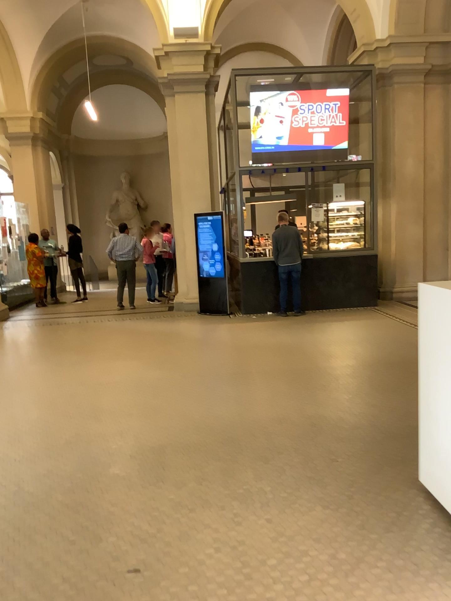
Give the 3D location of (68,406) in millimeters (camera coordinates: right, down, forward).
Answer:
(-1385, 940, 4371)

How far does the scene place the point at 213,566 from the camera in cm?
222

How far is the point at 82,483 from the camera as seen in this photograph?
119 inches

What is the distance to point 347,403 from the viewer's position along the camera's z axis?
162 inches

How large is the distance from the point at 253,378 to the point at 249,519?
7.79 feet

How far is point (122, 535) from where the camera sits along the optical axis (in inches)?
97.7

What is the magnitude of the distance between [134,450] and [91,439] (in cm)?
43

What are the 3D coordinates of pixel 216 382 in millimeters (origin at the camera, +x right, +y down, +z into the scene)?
(-100, 812, 4832)

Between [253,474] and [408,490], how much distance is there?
885 millimetres

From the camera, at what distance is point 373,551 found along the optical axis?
2.27 meters

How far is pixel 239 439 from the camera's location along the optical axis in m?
3.54

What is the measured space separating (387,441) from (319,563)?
1.37 meters

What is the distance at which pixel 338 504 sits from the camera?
2658mm

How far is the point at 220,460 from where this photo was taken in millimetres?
3232

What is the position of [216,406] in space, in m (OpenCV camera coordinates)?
(-0.09, 0.90, 4.21)

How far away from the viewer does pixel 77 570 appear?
224 centimetres
